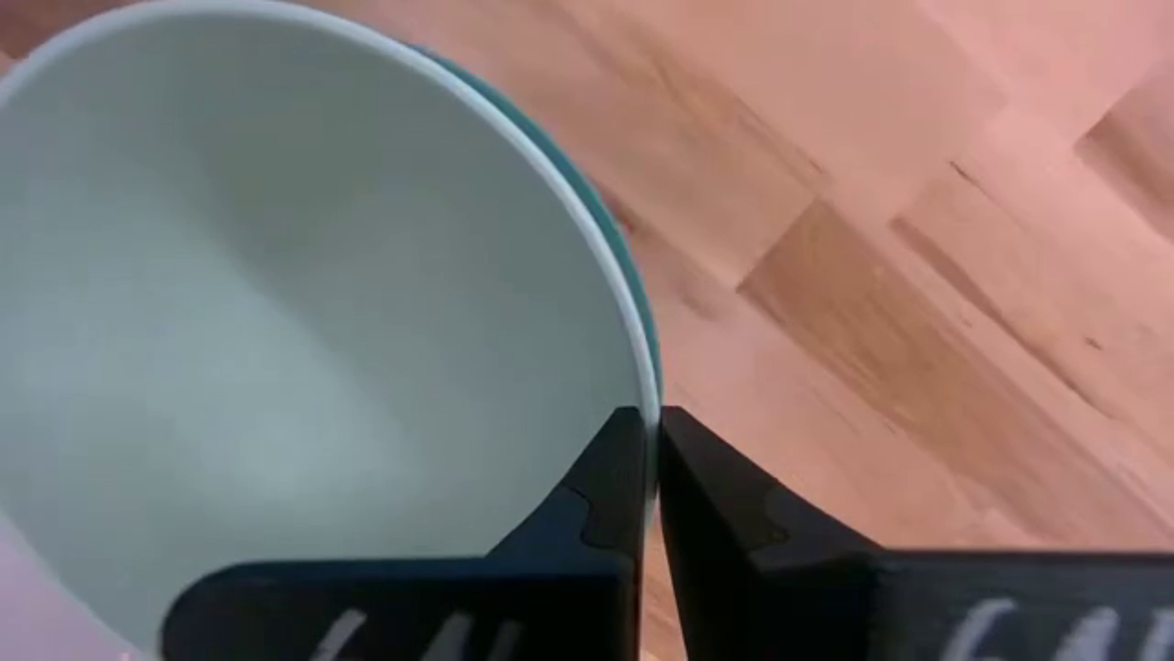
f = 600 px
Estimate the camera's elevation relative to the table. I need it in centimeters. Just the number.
19
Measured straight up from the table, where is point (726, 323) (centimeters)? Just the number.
0
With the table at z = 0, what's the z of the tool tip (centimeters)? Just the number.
9
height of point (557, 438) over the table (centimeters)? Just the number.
6
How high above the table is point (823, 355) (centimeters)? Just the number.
0
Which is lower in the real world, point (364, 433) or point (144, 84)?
point (364, 433)
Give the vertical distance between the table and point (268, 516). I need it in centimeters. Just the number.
6
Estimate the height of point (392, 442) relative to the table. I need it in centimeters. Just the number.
5
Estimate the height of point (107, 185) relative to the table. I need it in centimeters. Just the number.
7
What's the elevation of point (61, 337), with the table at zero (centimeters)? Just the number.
7
